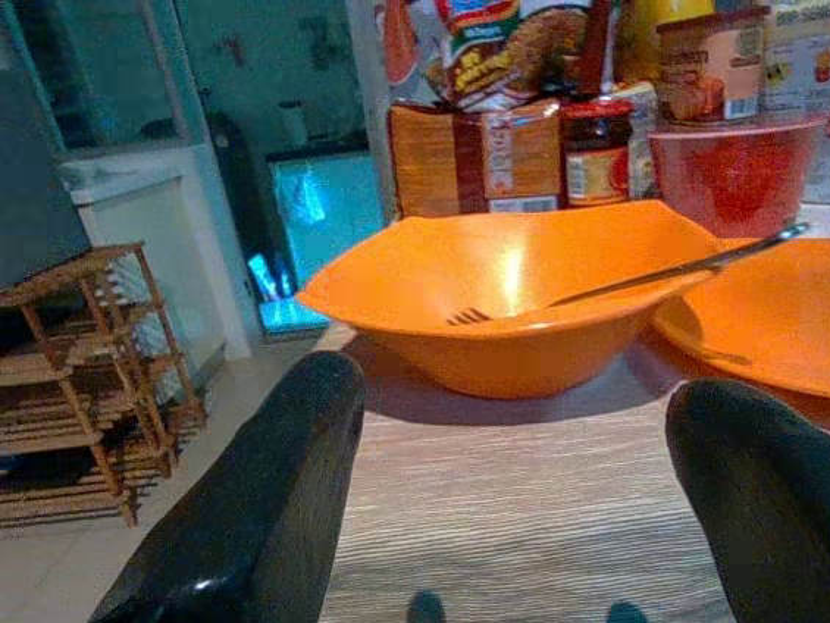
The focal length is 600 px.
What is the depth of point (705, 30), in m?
0.453
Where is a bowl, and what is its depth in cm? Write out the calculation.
Pixel: (732, 177)
Edges: (737, 125), (737, 237)
Span in the image = 237 - 125 = 112 px
Physical span: about 8.4 cm
Distance = focal length * physical span / span in the image = 600 * 8.4 / 112 = 45.0 cm
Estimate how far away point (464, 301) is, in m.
0.344
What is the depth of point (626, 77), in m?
0.609
